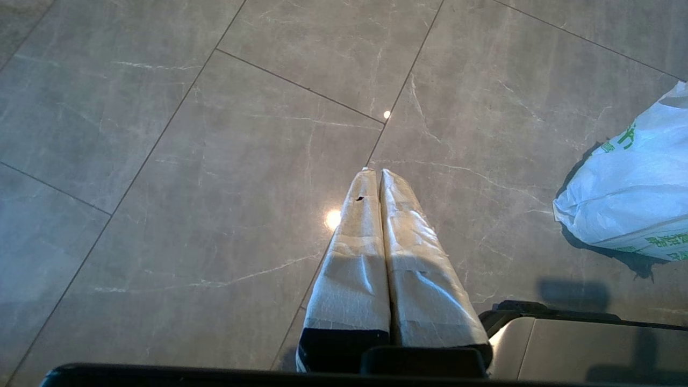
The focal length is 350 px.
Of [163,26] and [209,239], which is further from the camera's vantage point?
[163,26]

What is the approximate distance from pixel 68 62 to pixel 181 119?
28.9cm

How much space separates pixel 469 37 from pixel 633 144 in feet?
1.403

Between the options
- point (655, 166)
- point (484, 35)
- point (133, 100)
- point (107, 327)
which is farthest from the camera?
point (484, 35)

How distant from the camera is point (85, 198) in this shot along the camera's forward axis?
71.3 centimetres

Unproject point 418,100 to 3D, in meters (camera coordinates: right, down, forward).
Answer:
(0.172, -0.226, 0.795)

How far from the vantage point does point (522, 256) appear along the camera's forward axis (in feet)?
2.406

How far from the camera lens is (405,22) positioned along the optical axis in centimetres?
83.5

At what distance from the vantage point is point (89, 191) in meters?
0.716

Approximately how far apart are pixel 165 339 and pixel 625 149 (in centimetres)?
91.6

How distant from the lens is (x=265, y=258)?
0.706 m

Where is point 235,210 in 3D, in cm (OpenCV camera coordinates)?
(-22.4, 2.3, 72.2)

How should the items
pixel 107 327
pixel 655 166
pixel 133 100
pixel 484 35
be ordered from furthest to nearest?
pixel 484 35 → pixel 133 100 → pixel 107 327 → pixel 655 166

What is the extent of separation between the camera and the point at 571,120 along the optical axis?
805 mm

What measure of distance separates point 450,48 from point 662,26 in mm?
550

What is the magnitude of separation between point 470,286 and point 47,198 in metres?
0.884

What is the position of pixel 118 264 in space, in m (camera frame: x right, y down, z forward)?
(-0.448, 0.129, 0.692)

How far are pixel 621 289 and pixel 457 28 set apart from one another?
0.689 m

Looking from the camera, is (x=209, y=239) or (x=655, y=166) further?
(x=209, y=239)

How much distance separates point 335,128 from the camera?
2.525ft

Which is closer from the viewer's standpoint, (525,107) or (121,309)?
(121,309)

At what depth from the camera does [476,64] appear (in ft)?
2.696

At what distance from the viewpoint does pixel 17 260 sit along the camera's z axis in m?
0.686
